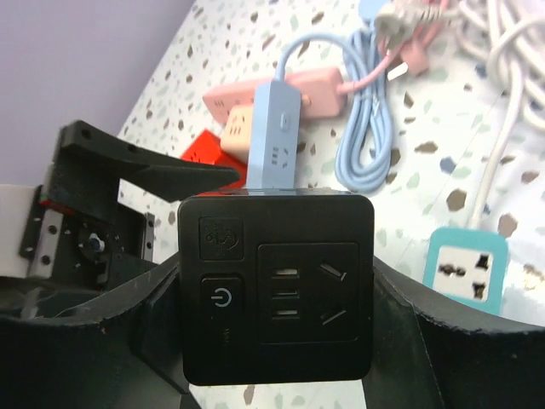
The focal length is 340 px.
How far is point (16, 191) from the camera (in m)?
0.20
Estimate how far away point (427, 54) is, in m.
0.33
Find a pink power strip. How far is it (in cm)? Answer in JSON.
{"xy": [318, 84], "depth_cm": 32.7}
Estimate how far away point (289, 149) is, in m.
0.34
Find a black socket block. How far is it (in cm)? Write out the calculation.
Location: (277, 262)
Edge pixels: (180, 288), (372, 285)
Span in pixels = sqrt((372 - 180)^2 + (288 - 285)^2) = 192 px
Real span ≈ 5.9 cm
Distance from the camera = focal length * real span / span in pixels = 340 * 5.9 / 192 = 10.4 cm
